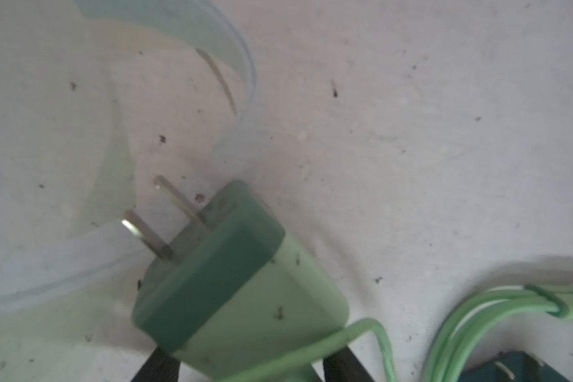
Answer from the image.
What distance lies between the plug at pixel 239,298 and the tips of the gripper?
My estimate: 4.1 cm.
